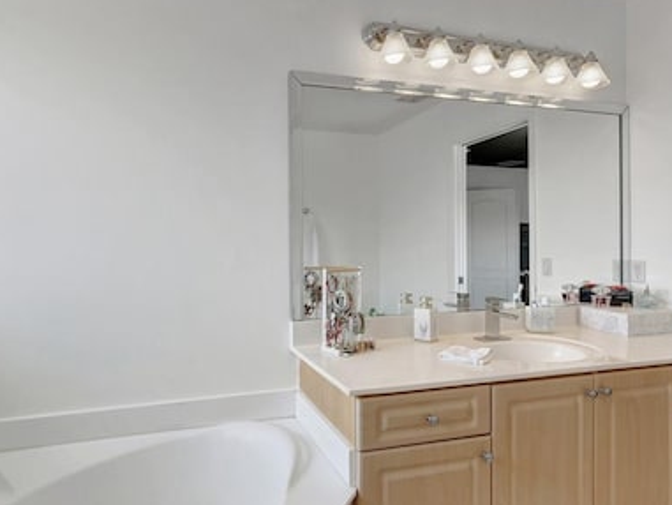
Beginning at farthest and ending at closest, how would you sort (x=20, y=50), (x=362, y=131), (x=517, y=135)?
(x=517, y=135) > (x=362, y=131) > (x=20, y=50)

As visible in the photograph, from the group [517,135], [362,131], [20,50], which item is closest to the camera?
[20,50]

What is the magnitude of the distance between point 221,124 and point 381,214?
2.62 feet

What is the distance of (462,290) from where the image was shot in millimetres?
2223

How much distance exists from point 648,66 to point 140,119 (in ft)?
8.29

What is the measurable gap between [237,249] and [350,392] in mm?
738

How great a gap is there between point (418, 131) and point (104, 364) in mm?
1671

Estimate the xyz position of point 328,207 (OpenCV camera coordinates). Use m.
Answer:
(-0.05, -0.19, 1.91)

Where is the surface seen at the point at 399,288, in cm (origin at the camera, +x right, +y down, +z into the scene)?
(27, 16, 209)

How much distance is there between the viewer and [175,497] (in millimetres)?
1530

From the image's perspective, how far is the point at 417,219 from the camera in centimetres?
212

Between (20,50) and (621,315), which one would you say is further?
(621,315)

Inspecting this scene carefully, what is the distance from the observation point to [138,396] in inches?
63.9

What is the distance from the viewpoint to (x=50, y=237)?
1478 mm

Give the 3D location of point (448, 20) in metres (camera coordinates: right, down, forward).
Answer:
(0.50, -1.08, 2.13)

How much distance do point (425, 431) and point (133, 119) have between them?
1.50m

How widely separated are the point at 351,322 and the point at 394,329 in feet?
1.04

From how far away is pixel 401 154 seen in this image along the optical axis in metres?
2.06

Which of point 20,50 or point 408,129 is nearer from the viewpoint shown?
point 20,50

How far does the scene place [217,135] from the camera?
1718 mm

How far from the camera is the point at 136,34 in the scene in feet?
5.19

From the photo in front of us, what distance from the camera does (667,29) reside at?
2.41 meters

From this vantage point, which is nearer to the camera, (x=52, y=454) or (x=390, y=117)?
(x=52, y=454)
